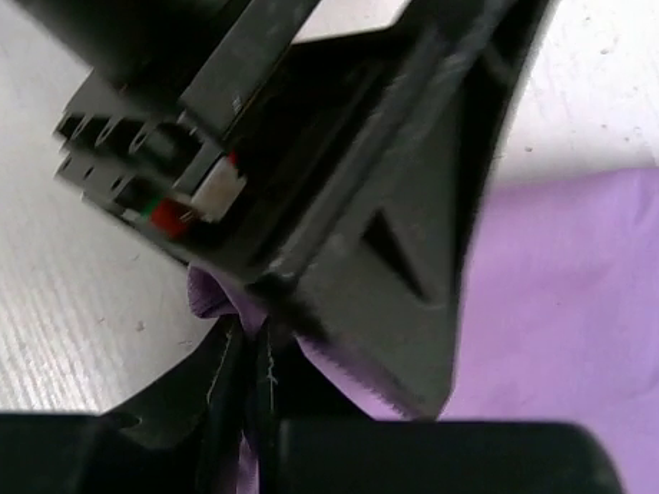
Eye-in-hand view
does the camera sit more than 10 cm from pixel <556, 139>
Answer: yep
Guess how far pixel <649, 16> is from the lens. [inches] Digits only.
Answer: 11.4
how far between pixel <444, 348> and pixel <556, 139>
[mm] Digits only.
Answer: 179
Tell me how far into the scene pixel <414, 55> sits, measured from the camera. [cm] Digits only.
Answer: 9.2
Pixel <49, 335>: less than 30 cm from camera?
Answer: yep
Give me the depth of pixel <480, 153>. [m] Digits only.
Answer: 0.118
